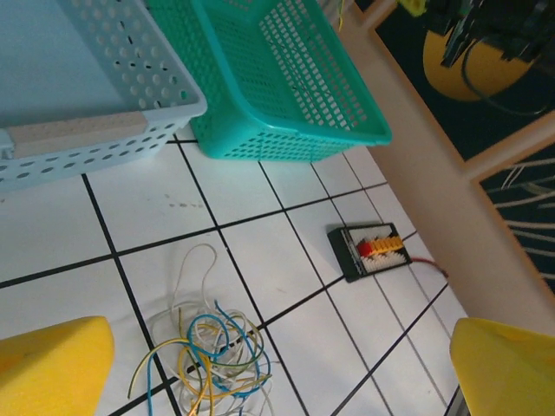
Depth-wise, the surface at (368, 338) or the surface at (477, 261): which comes first?

surface at (368, 338)

Which has the lower depth value, the surface at (526, 354) or the surface at (424, 65)?

surface at (526, 354)

From the camera's viewpoint, is the white tiled table at (286, 251) closer in than the surface at (94, 381)? Yes or no?

No

What depth does the camera see the surface at (440, 87) at in m?

0.602

Find the distance between the surface at (72, 197) and the camera. Use m.

0.258

